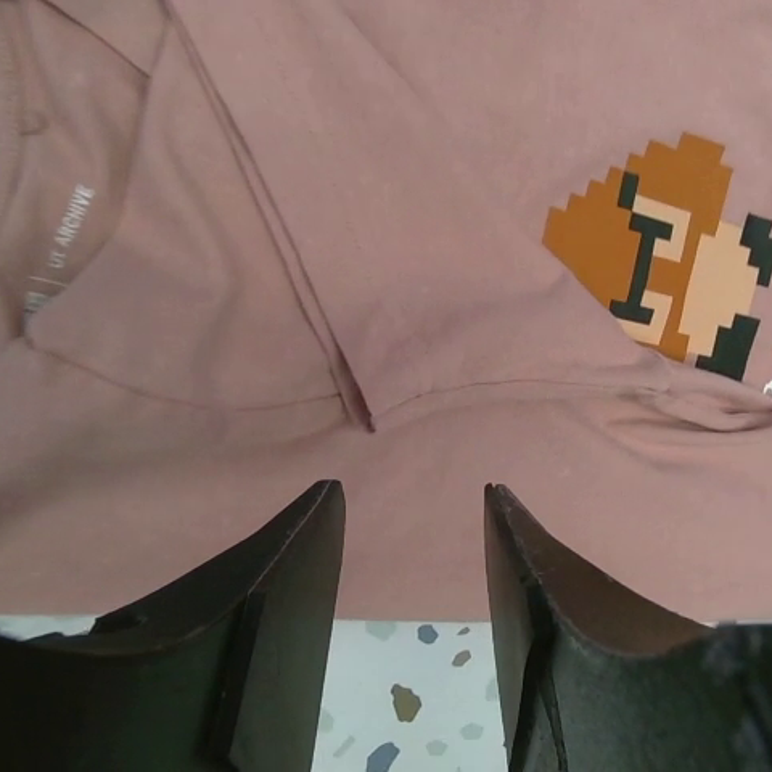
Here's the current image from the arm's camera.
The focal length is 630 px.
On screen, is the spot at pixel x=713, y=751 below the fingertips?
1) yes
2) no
1
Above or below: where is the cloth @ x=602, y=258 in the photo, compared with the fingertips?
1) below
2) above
2
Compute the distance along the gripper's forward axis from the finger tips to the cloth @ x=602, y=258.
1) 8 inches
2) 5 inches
2
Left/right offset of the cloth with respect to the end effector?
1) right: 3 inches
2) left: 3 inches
1
